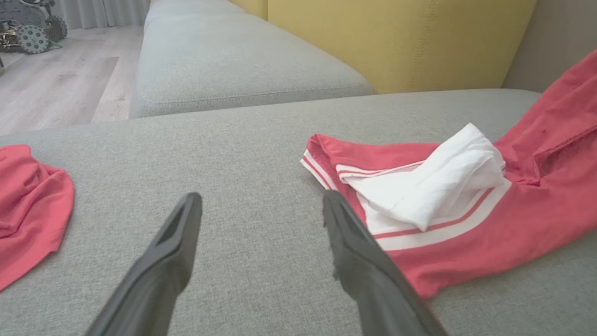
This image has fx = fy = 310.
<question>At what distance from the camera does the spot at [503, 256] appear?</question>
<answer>245 mm.</answer>
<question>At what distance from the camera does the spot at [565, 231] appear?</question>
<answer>271 mm.</answer>
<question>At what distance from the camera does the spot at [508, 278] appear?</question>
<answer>245 mm.</answer>
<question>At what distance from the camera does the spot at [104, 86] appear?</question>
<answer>1551 mm.</answer>
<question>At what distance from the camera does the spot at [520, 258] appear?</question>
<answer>249 mm.</answer>
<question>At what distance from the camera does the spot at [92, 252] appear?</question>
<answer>216 mm.</answer>
